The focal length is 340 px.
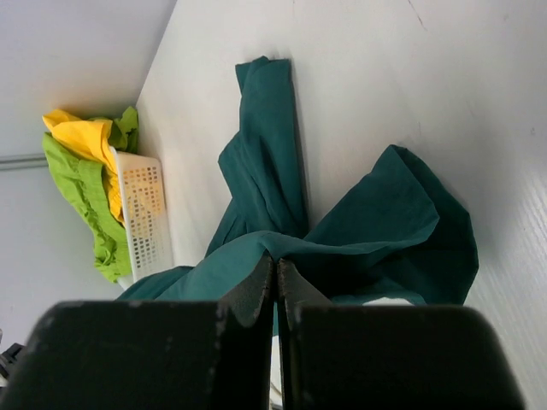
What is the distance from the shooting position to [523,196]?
0.25 m

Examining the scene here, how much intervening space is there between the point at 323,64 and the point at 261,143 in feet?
0.38

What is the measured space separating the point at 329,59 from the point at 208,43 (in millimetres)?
259

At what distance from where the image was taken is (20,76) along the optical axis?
596 millimetres

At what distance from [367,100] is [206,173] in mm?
357

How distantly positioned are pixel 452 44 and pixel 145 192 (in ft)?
2.10

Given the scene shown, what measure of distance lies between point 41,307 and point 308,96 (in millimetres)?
823

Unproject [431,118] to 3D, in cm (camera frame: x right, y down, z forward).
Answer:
(13.8, -7.7, 29.2)

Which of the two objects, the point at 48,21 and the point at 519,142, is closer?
the point at 519,142

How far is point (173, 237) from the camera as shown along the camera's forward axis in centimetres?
78.8

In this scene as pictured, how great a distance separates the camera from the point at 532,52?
9.09 inches

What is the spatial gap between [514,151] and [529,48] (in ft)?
0.24

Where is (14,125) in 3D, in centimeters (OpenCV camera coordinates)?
(-56.0, -17.2, 71.1)

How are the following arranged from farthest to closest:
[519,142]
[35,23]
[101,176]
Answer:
1. [101,176]
2. [35,23]
3. [519,142]

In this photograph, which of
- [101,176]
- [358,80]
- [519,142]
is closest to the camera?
[519,142]

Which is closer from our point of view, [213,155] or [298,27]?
[298,27]

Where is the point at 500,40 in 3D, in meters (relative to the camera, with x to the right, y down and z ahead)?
(0.167, -0.122, 0.243)

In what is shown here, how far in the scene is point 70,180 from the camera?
72.3 centimetres

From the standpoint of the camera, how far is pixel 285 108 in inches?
15.56

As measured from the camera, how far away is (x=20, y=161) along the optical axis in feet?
2.78

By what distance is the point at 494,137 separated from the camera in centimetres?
25.8

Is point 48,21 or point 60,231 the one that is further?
point 60,231

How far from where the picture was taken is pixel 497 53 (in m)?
0.25
